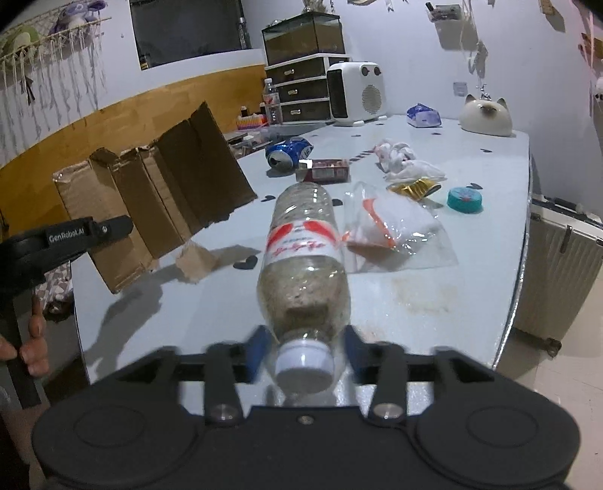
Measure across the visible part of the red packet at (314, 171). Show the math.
Actual span ≈ 8.7 cm
Endpoints: (296, 171), (349, 171)
Span in pixels = 349 − 296 = 53 px
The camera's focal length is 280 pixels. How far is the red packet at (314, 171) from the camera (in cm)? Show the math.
Depth = focal length × actual span ÷ span in pixels = 280 × 8.7 ÷ 53 = 46.0 cm
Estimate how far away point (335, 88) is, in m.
0.795
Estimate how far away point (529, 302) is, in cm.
76.6
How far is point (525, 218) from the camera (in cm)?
27.4
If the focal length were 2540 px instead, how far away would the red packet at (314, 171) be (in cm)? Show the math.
Depth = focal length × actual span ÷ span in pixels = 2540 × 8.7 ÷ 53 = 416.9 cm
